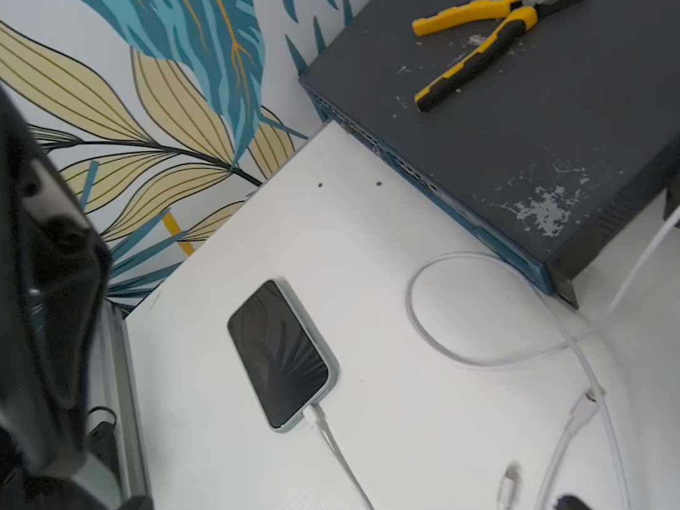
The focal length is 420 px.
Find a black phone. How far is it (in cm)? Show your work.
Pixel: (282, 355)
Edges: (245, 372), (320, 333)
Span in the image = sqrt((320 - 245)^2 + (372 - 333)^2) = 85 px
Physical span: about 8.2 cm
Distance = focal length * physical span / span in the image = 420 * 8.2 / 85 = 40.5 cm
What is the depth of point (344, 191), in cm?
48.9
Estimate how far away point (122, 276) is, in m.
0.633
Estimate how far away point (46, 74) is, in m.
0.469
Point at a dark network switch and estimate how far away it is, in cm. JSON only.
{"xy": [605, 101], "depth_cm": 31.2}
